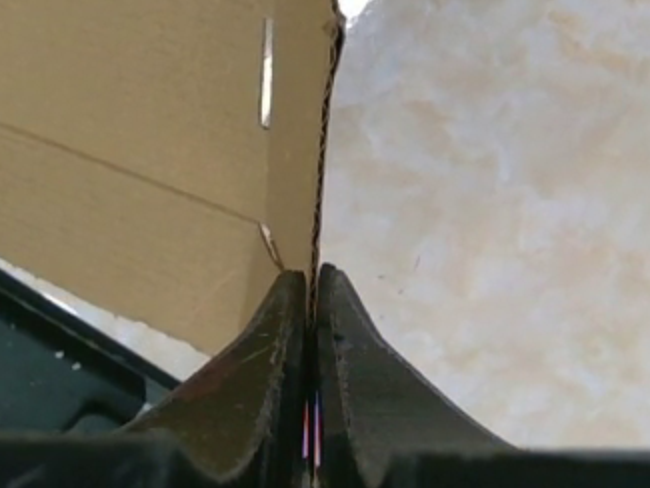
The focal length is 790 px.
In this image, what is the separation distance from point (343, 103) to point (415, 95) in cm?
3.1

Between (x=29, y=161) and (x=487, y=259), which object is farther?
(x=487, y=259)

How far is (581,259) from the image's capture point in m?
0.39

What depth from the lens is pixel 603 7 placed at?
32.7cm

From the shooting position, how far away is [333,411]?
8.7 centimetres

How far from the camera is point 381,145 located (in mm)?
344

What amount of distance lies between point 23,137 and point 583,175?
24.6 cm

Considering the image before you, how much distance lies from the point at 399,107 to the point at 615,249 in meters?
0.14

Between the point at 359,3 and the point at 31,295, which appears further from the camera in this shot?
the point at 31,295

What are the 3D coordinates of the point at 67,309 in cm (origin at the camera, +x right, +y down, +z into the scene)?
(-11.8, 2.9, 36.3)

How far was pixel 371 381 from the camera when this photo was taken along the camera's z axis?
0.305 feet

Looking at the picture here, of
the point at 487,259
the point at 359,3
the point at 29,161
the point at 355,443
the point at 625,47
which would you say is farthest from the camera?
the point at 487,259

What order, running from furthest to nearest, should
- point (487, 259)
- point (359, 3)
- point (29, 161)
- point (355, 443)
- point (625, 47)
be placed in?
point (487, 259) > point (625, 47) > point (359, 3) > point (29, 161) > point (355, 443)

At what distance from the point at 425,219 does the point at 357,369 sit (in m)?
0.27

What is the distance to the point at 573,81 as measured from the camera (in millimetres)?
342

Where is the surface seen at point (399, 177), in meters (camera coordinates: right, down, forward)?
(0.034, -0.031, 0.353)

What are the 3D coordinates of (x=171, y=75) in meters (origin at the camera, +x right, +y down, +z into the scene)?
(-0.047, -0.052, 0.237)

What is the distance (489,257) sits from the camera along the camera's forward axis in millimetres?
381

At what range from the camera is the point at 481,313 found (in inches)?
15.63

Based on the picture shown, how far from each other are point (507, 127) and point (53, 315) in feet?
0.74

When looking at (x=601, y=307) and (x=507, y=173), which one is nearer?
(x=507, y=173)

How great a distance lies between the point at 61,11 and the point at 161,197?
0.221ft

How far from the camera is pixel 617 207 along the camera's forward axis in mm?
378
